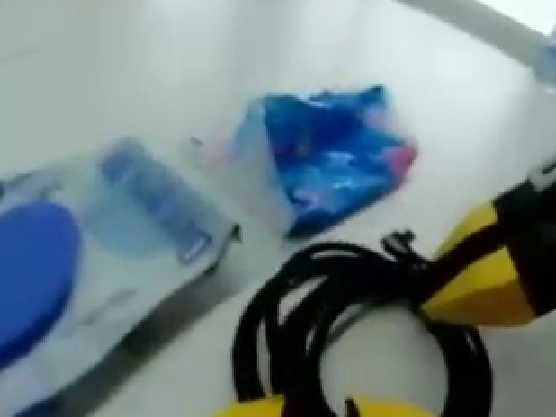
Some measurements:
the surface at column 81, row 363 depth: 10.7 centimeters
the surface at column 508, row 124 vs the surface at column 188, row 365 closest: the surface at column 188, row 365
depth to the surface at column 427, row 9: 193.9 centimeters
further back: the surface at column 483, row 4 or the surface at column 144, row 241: the surface at column 483, row 4
